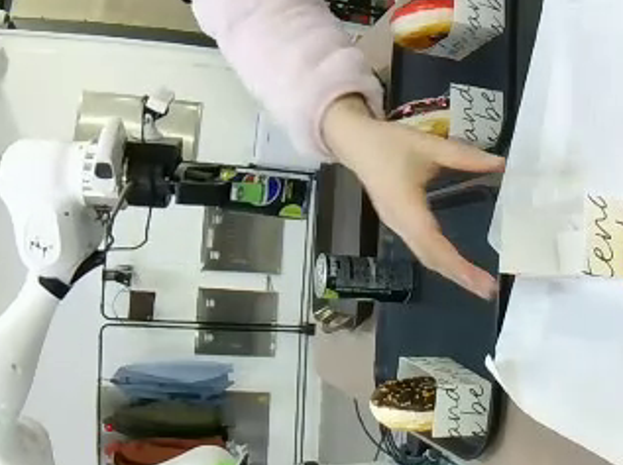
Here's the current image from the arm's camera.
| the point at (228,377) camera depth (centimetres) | 452.2 |
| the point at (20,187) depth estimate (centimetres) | 86.6 |
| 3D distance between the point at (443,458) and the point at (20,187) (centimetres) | 70.9 |
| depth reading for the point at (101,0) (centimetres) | 393.7 |
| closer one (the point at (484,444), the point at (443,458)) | point at (484,444) |
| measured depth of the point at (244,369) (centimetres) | 452.2 |
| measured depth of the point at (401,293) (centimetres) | 73.8 |
